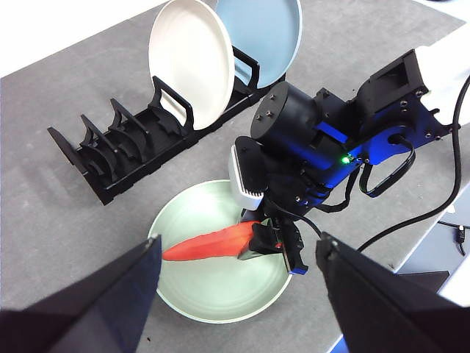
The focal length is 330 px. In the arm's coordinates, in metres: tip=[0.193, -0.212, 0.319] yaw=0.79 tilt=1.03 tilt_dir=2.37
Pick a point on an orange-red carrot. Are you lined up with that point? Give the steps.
Orange-red carrot: at (225, 242)
Spot straight below the gripper: below the picture
Gap right in the picture ≈ -0.026 m
Gap up in the picture ≈ 0.131 m
Picture right, in the arm's axes = (cos(yaw), sin(yaw)) = (cos(0.79), sin(0.79)) = (0.704, 0.710)
Picture up, in the arm's axes = (-sin(yaw), cos(yaw)) = (-0.710, 0.704)
Move = gap right × picture right + gap up × picture up = -0.026 × (0.704, 0.710) + 0.131 × (-0.710, 0.704) = (-0.111, 0.074) m
Goal = tip + move = (0.193, -0.212) + (-0.111, 0.074) = (0.082, -0.138) m
Distance to move = √((-0.111)² + 0.074²) = 0.133 m
Lined up (within 0.02 m)? 0.133 ≥ 0.02, so no
